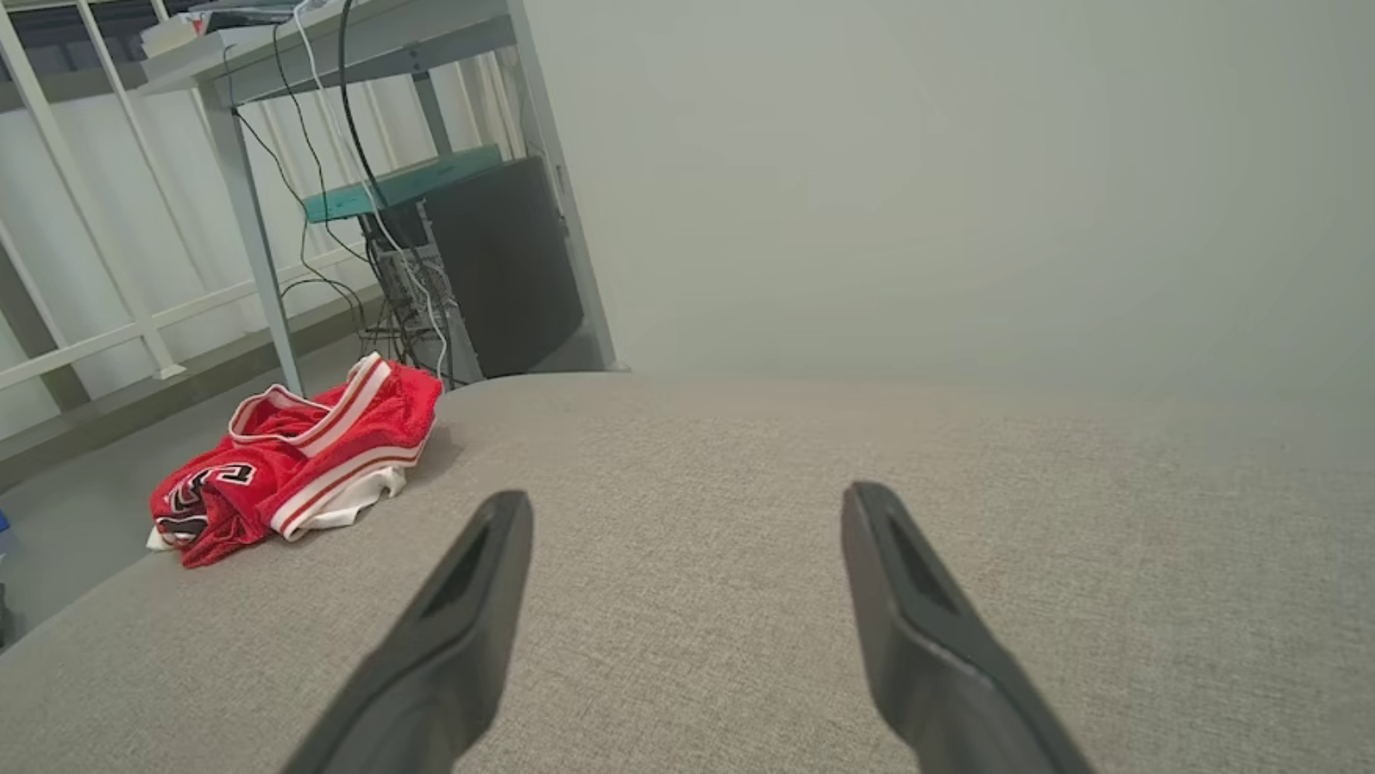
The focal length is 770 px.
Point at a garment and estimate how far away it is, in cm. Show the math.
Location: (312, 455)
Opposite edges: (151, 507), (432, 415)
Span in the image = √((432 - 151)² + (507 - 415)²) = 296 px
Physical span ≈ 18.6 cm
Distance from the camera = focal length × physical span / span in the image = 770 × 18.6 / 296 = 48.4 cm
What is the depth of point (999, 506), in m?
0.341
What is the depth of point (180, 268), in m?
2.335
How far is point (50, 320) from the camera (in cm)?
204.7
